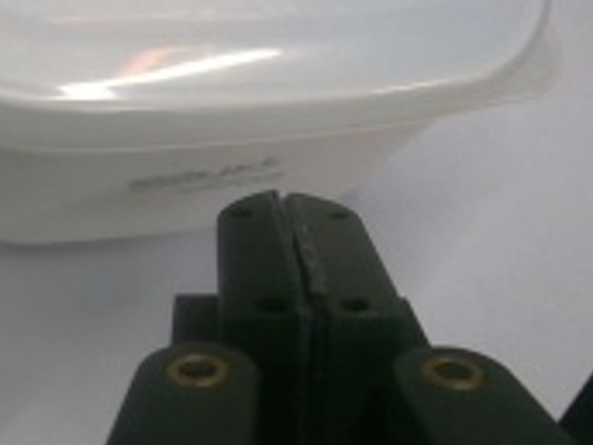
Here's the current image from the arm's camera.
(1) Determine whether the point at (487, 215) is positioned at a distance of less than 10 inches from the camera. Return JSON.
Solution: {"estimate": true}
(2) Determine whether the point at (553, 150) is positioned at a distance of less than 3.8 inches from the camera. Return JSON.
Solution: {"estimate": false}
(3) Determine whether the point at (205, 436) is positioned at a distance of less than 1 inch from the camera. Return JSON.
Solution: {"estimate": false}
